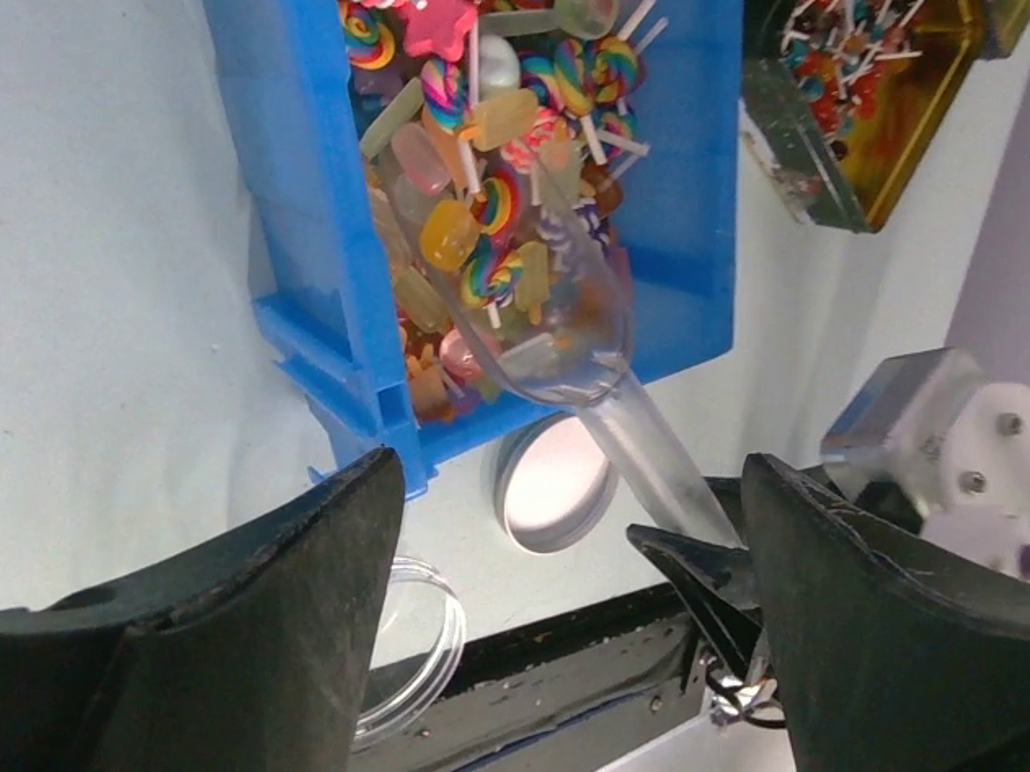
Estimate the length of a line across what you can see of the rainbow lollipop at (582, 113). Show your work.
True span ~ 4.1 cm
Edge pixels: (561, 41), (596, 160)
Span in the image = sqrt((596 - 561)**2 + (160 - 41)**2) = 124 px
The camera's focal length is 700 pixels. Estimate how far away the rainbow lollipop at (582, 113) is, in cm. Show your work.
Distance = focal length * true span / span in the image = 700 * 4.1 / 124 = 23.1 cm
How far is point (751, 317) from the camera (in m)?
0.484
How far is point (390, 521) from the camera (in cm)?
13.8
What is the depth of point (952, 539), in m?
0.152
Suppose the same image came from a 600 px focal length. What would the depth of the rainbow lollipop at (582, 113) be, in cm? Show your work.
Distance = focal length * true span / span in the image = 600 * 4.1 / 124 = 19.8 cm
